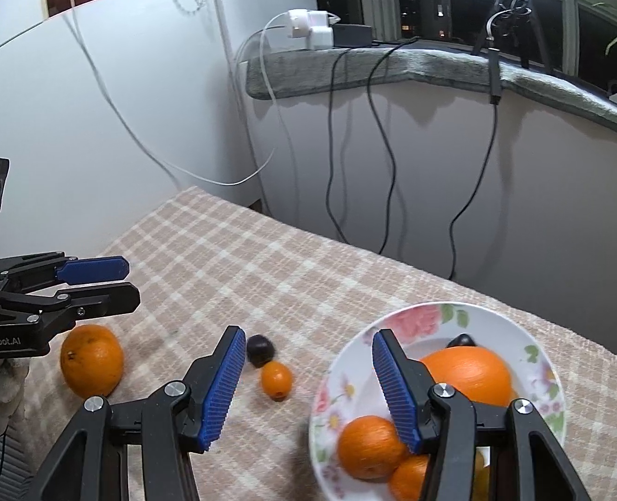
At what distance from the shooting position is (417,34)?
0.82m

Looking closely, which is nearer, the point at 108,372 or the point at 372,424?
the point at 372,424

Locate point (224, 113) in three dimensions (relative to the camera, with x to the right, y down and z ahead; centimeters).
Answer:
(-16.2, -26.6, 49.4)

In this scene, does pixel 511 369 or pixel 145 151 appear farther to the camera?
pixel 145 151

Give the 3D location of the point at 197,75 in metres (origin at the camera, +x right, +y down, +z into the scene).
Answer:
(-0.196, -0.314, 0.414)

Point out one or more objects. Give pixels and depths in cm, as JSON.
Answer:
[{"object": "loose orange", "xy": [91, 361], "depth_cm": 17.8}, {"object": "small kumquat", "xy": [277, 379], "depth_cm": 18.8}, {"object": "dark plum", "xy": [261, 348], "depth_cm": 21.0}, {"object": "floral plate", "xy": [416, 326], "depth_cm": 19.6}]

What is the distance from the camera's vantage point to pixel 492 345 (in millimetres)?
174

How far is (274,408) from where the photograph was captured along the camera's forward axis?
0.19 m

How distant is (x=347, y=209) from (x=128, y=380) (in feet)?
1.46

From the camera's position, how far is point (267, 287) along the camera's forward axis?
28.0cm

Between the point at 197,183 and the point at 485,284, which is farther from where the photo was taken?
the point at 197,183

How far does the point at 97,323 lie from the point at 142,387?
12.4 centimetres

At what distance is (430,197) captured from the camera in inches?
15.79

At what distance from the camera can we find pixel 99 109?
30.1cm

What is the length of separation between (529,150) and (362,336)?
1.006ft

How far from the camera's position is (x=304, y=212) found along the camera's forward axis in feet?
1.99

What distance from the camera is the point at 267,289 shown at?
0.910 ft

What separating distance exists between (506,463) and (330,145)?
1.557 feet
